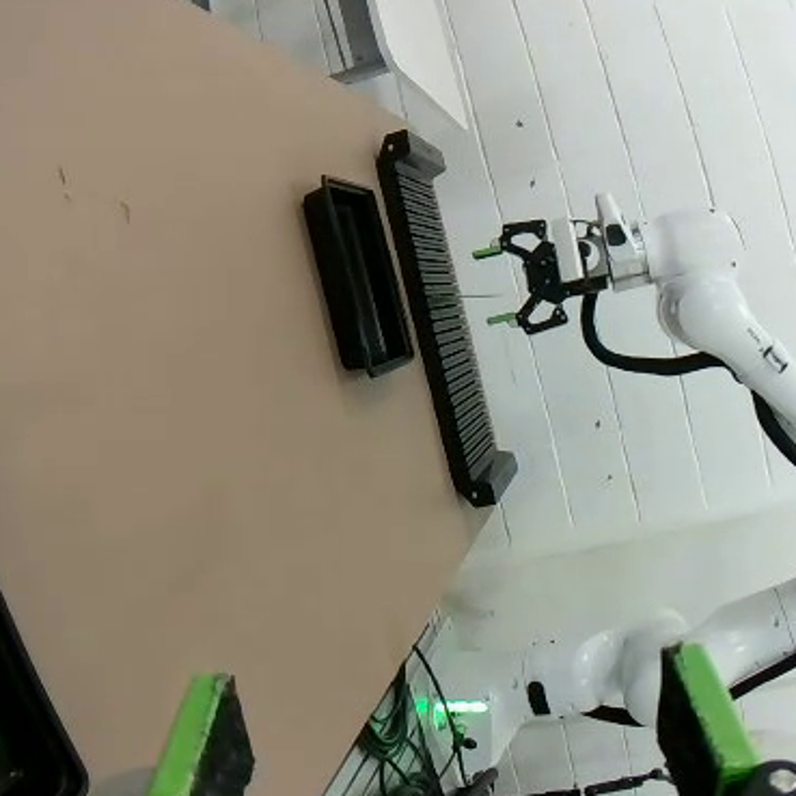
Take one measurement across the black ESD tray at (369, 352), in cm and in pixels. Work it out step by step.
True span ≈ 18.8 cm
Edges: (334, 179), (381, 372)
Span in pixels = √((381 − 334)² + (372 − 179)²) = 199 px
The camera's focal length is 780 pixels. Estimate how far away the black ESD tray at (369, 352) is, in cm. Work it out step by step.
Distance from the camera = focal length × true span ÷ span in pixels = 780 × 18.8 ÷ 199 = 73.7 cm
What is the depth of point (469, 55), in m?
2.03
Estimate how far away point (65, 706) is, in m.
0.30
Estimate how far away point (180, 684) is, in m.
0.39
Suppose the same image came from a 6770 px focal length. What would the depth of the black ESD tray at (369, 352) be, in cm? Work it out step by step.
Distance from the camera = focal length × true span ÷ span in pixels = 6770 × 18.8 ÷ 199 = 639.6 cm
